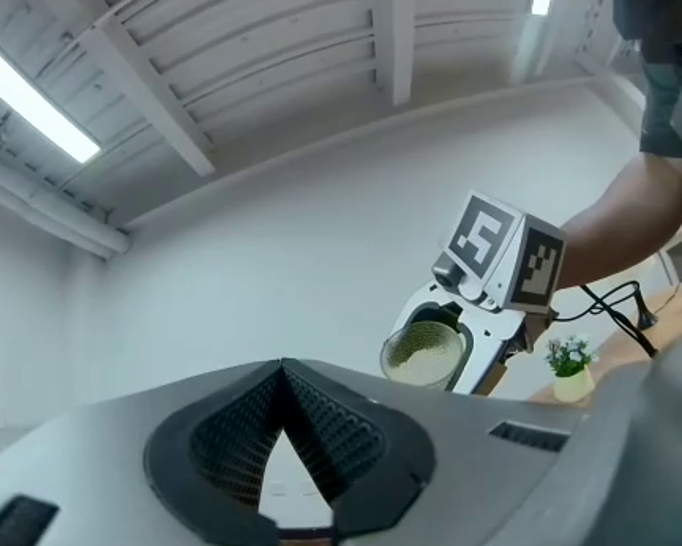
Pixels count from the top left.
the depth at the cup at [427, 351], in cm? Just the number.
25

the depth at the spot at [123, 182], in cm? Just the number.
131

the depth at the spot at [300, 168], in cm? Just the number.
159

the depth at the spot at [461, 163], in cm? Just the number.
143

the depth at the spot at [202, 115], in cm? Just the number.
115

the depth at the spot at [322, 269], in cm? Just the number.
139

